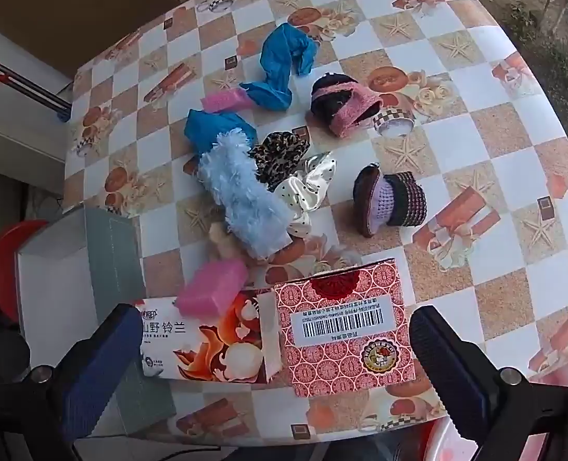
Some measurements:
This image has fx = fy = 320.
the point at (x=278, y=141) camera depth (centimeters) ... 32.8
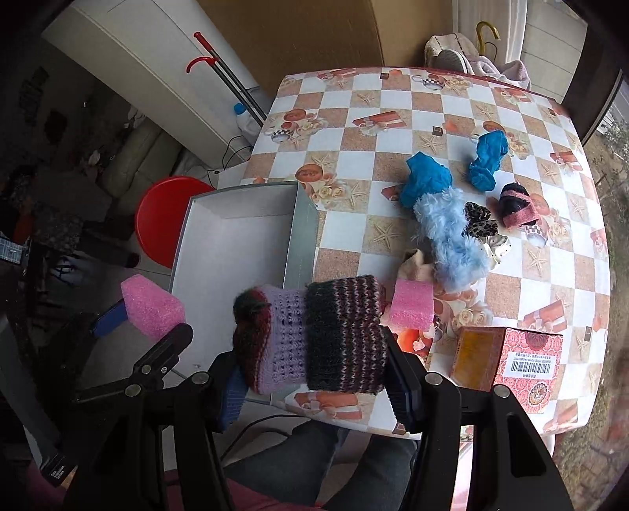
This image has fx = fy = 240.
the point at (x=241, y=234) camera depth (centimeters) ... 42.8
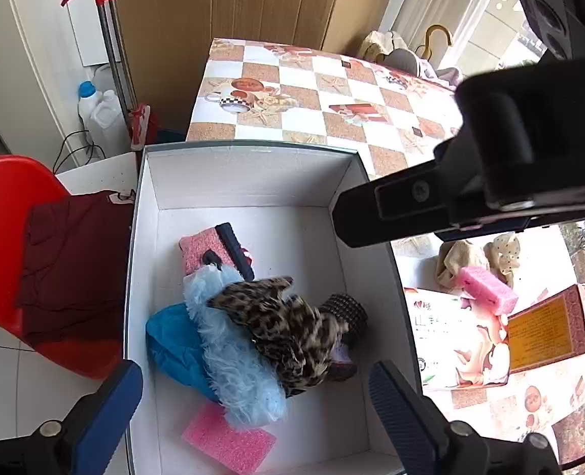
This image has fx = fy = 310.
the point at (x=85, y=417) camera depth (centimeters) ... 6.3
